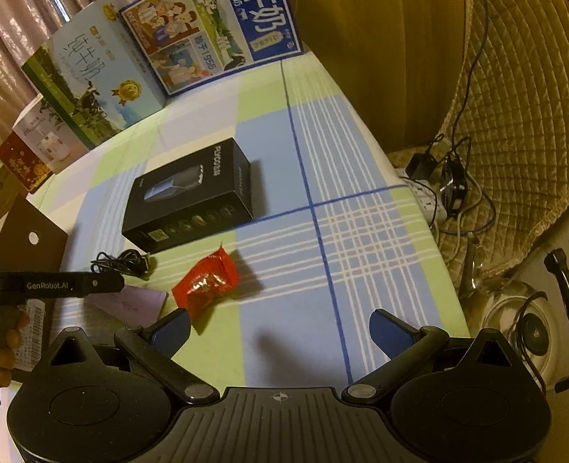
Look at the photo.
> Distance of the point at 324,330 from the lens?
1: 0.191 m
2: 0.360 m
1
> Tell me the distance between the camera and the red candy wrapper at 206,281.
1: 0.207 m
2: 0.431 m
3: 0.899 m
1
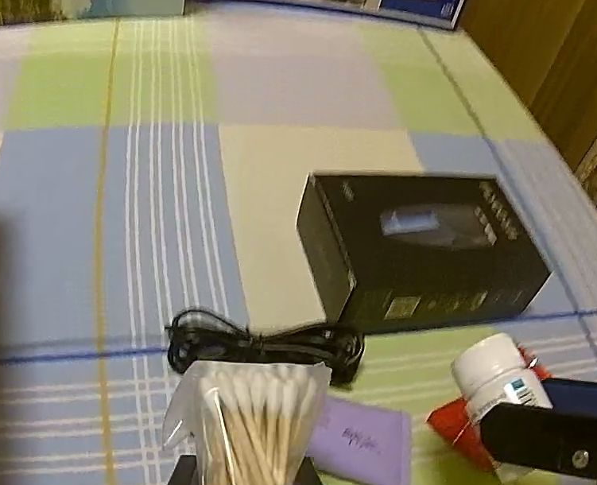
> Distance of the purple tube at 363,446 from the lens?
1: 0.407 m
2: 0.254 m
2
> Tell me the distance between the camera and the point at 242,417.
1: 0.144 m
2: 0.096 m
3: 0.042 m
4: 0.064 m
1
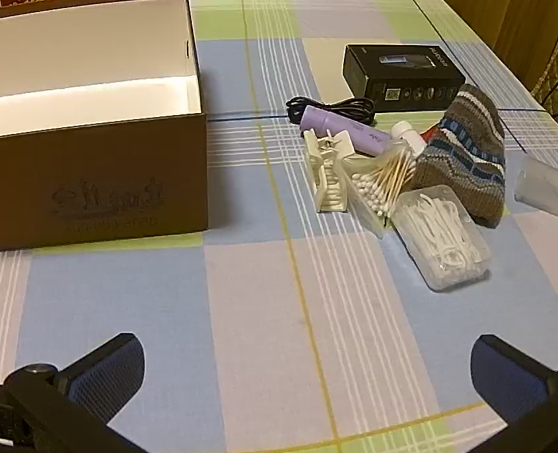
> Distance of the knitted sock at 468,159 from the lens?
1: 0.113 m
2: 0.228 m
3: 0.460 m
3
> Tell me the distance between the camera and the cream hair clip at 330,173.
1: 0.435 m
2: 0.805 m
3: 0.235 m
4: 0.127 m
1
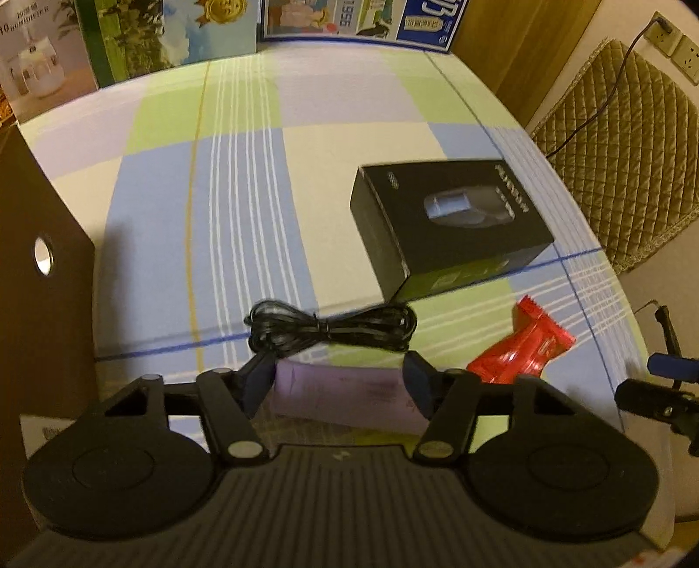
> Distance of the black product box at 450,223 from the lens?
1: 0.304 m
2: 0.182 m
2
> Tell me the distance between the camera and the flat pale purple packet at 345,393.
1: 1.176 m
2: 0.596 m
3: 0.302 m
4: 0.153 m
4
